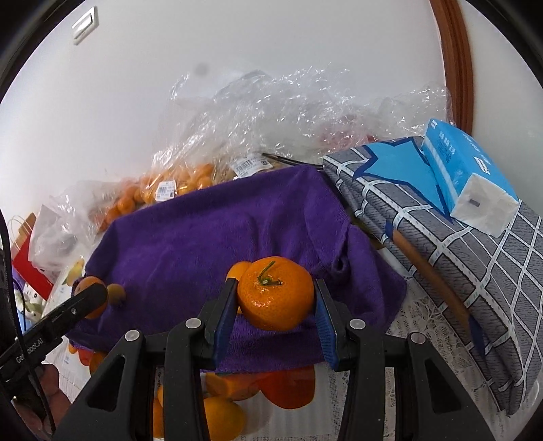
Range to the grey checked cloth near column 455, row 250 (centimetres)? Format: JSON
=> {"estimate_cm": 10.7}
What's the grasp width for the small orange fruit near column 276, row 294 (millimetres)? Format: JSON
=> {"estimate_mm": 38}
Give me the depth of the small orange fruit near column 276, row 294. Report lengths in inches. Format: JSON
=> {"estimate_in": 3.7}
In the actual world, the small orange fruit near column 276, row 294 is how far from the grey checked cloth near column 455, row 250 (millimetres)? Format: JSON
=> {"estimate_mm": 128}
